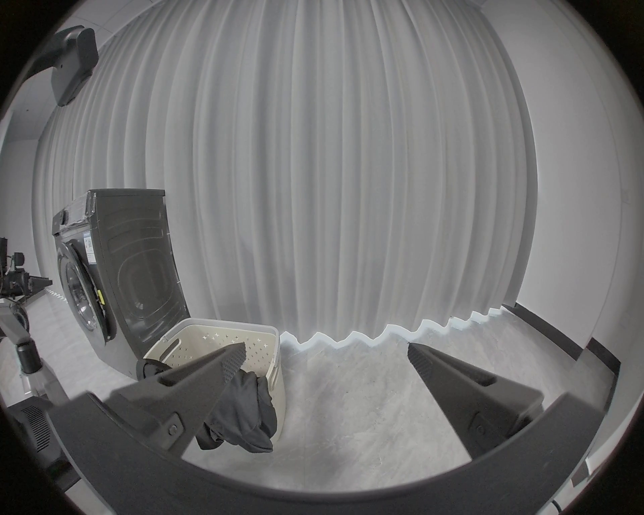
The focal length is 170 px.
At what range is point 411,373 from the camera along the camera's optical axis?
0.662 metres

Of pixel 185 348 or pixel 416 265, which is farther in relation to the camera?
pixel 416 265

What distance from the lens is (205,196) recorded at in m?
0.651

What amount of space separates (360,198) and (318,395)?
0.834 meters

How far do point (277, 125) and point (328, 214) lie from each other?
1.473ft

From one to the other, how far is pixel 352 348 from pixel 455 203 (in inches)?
36.42

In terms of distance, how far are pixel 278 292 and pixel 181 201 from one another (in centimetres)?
65.7

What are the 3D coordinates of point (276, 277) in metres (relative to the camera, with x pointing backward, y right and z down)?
(-0.803, -0.214, 0.092)

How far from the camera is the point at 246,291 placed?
859 millimetres

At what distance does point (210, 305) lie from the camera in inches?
34.40

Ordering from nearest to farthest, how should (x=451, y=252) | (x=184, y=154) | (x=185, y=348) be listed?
1. (x=185, y=348)
2. (x=184, y=154)
3. (x=451, y=252)

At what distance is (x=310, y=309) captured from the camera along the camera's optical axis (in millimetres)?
833

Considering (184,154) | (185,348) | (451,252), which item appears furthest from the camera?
(451,252)

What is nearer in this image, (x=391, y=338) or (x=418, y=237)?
(x=418, y=237)

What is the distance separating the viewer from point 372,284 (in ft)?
2.684

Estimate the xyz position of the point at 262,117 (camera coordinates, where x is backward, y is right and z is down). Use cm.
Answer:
(-58.4, -24.8, -58.1)

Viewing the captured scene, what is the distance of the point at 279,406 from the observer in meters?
0.456

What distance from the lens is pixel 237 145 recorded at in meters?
0.622

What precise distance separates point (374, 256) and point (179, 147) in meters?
1.071

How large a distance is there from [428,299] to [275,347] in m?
0.824

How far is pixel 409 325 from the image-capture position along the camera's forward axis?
0.903 meters

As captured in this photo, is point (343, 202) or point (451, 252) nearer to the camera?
point (343, 202)

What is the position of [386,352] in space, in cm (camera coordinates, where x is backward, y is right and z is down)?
(-81.1, 33.5, 49.6)
